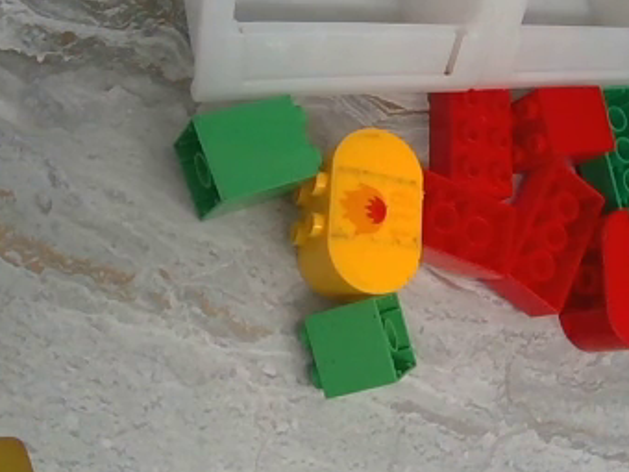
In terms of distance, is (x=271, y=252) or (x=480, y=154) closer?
(x=271, y=252)

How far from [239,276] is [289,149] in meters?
0.053

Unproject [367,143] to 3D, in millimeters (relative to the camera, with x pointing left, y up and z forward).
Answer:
(-20, 35, 273)

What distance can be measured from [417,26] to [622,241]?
135 millimetres

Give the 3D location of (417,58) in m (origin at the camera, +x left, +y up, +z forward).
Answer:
(-0.041, 0.071, 0.284)

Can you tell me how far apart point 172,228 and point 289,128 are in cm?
5.7

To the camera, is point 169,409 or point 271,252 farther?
point 271,252

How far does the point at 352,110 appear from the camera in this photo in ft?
1.018

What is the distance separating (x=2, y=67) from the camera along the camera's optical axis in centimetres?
26.1

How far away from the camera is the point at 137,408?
0.257 m

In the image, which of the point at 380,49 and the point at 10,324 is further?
the point at 380,49

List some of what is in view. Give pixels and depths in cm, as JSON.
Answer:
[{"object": "low white three-compartment plastic tray", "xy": [337, 52], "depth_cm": 26.8}, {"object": "red bricks", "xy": [520, 204], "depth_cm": 31.6}]

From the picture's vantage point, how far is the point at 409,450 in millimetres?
291

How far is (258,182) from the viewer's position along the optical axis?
0.254 meters

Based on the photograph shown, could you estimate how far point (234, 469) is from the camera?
26.5cm

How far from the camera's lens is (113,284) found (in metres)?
0.261

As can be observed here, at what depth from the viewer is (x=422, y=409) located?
297mm

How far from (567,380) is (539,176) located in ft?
0.311
